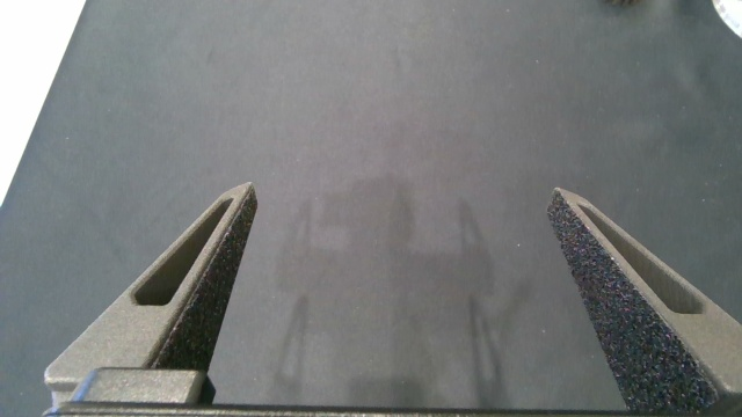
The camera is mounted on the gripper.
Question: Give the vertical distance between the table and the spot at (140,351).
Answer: approximately 0.163 metres

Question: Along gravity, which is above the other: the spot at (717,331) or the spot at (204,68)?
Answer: the spot at (717,331)

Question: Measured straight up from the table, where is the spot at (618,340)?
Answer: approximately 0.140 metres

